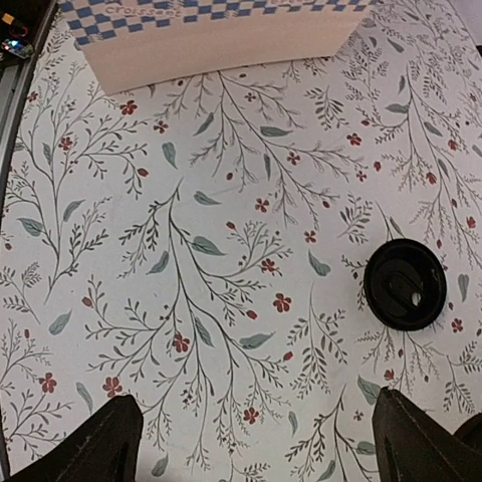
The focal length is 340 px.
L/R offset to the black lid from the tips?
right: 153 millimeters
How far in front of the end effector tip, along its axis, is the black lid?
about 198 millimeters
